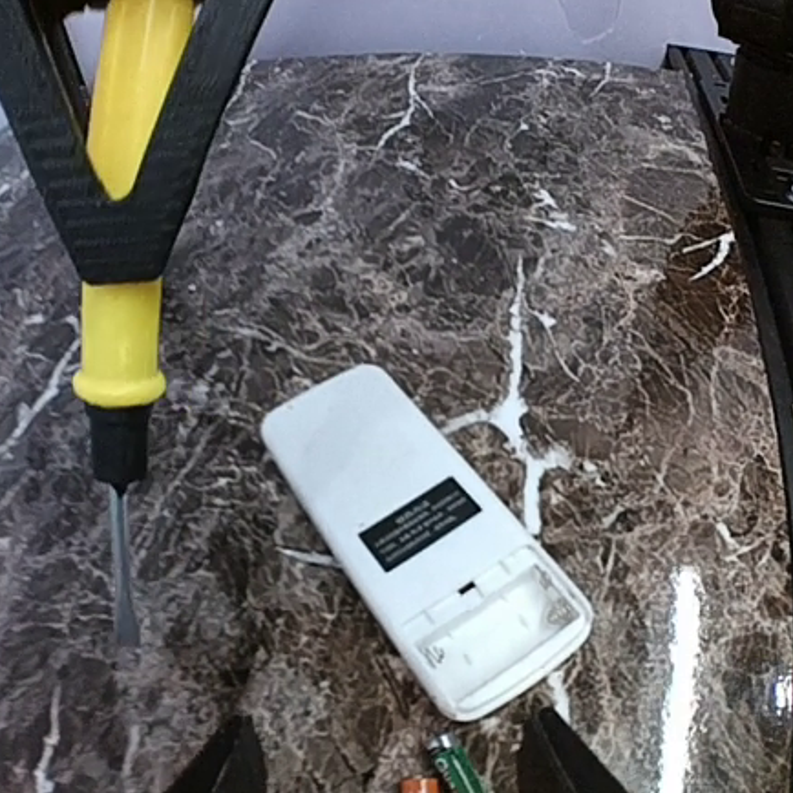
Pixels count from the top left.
> If the yellow handle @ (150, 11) tows the white rectangular remote control behind it, which way is the pair heading in the image, right or left?
left
> To drop the yellow handle out of the shot soonest, which way should the camera pan, right or left?
right
